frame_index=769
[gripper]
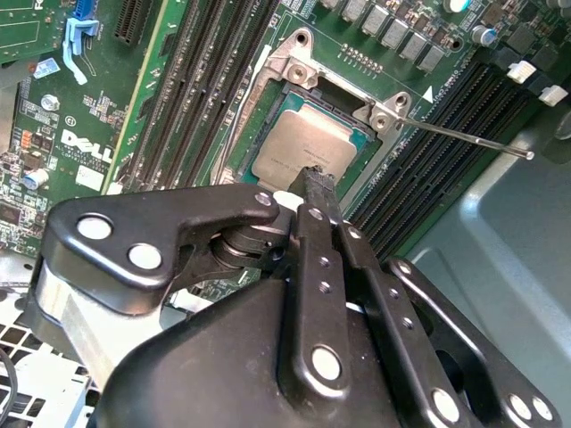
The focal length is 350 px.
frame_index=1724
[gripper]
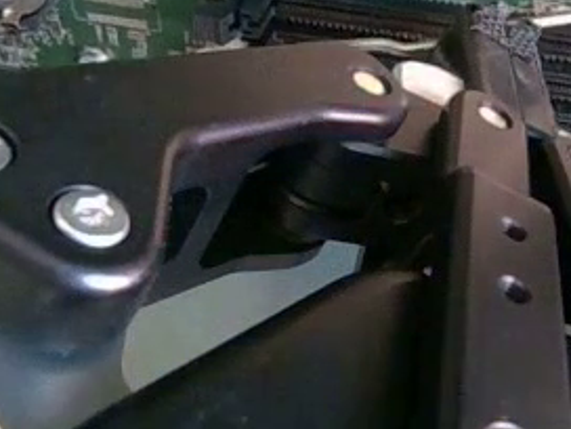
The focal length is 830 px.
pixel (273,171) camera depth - 11.1 cm.
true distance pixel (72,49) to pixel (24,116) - 13.2 cm.
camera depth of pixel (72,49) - 20.9 cm.
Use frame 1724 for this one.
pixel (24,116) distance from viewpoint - 8.4 cm.
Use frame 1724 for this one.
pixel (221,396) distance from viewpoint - 7.0 cm.
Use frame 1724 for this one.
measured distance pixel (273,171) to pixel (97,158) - 3.2 cm.
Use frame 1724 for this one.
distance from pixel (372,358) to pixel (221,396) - 1.5 cm.
